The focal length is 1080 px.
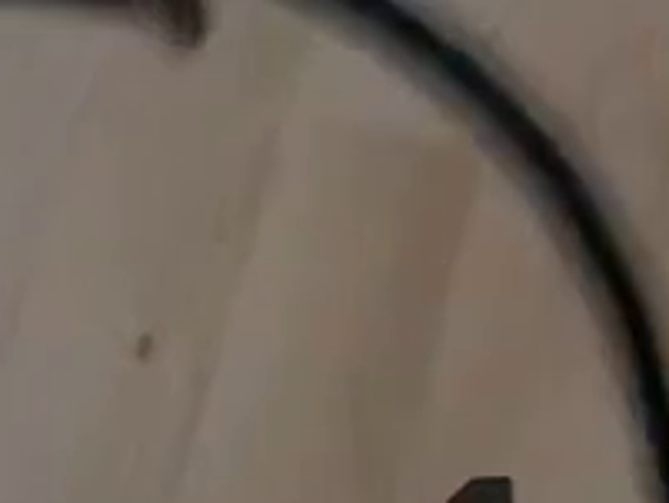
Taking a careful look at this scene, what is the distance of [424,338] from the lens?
0.748ft

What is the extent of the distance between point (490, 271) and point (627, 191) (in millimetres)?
35

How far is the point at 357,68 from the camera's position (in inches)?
9.88

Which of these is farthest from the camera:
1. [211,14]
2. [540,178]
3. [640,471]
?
[211,14]

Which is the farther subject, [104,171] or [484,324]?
[104,171]

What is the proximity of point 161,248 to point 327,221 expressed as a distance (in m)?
0.04

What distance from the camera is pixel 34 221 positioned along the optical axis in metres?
0.25

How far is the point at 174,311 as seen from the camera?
0.24 metres

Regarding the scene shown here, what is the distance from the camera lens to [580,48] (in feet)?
0.80

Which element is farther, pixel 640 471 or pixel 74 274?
pixel 74 274

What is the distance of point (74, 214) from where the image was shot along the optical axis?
0.25m

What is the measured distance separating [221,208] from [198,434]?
0.164 feet

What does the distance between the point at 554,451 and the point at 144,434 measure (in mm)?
84

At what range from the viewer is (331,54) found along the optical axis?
0.25 meters

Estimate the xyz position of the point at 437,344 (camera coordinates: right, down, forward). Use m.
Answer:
(0.022, 0.020, 0.227)

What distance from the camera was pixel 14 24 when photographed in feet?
0.88

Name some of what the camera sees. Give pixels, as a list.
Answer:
- thin black cord [594, 278]

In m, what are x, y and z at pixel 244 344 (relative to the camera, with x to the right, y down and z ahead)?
(-0.018, 0.020, 0.233)
